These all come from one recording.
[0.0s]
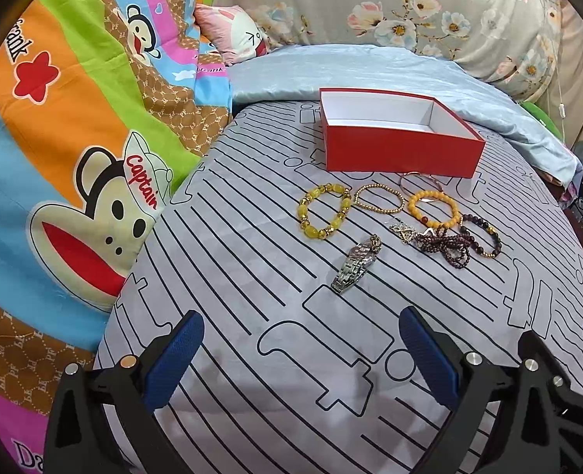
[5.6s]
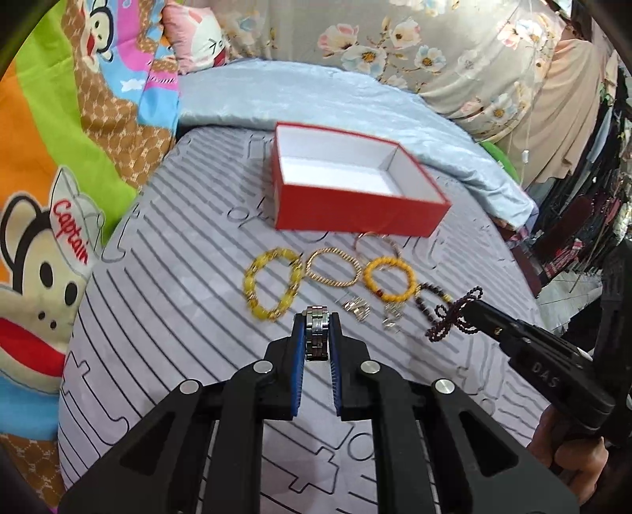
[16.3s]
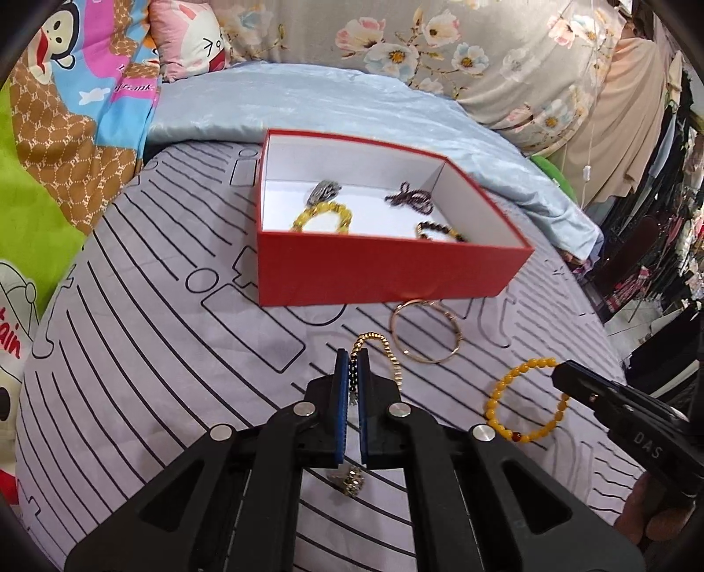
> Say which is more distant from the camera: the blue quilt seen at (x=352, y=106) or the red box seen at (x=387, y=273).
The blue quilt is deeper.
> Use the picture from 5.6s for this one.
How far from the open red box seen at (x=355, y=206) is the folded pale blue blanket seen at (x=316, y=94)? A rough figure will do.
Best guess: 22 inches.
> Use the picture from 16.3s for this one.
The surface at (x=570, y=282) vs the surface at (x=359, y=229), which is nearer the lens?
Should be the surface at (x=359, y=229).
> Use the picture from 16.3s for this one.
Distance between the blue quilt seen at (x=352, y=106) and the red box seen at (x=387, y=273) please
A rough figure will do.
Somewhere around 20 inches.
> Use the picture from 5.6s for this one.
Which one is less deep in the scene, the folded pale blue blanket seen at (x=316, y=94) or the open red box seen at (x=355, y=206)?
Pretty sure it's the open red box.
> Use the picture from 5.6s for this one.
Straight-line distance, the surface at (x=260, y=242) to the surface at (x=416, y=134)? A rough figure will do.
Straight line: 23 inches.
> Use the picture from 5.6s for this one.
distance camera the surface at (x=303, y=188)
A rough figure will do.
The camera is 9 inches from the surface at (x=303, y=188).
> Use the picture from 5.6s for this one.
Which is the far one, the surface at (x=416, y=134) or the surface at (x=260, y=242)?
Probably the surface at (x=416, y=134).
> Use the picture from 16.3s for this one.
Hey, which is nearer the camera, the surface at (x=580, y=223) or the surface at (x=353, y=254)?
Going with the surface at (x=353, y=254).
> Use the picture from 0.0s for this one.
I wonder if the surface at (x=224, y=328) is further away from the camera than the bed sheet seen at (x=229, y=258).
No.
